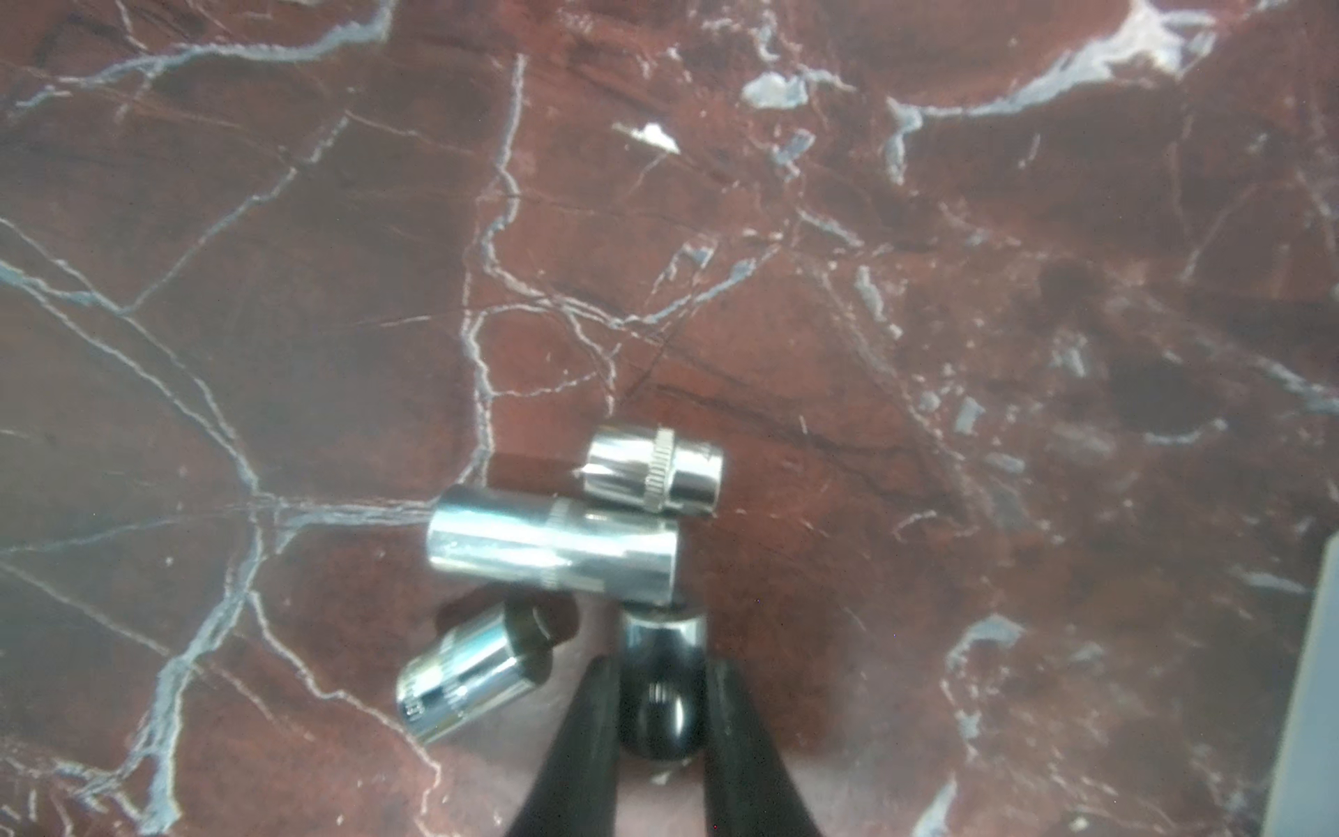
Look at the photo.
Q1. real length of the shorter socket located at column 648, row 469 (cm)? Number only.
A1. 2.6

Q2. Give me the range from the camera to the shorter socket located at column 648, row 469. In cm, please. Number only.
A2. 8.9

